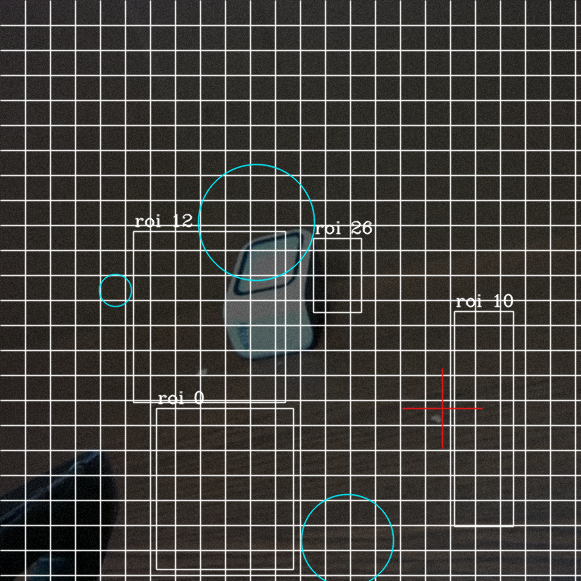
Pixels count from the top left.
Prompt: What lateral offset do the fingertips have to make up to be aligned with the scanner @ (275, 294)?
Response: The sideways correction needed to align the end effector with the scanner @ (275, 294) is 9.2 cm left.

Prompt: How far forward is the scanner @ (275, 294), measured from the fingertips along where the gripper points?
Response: Only counting the approach direction, the scanner @ (275, 294) is forward of the fingertip plane by 39.7 cm.

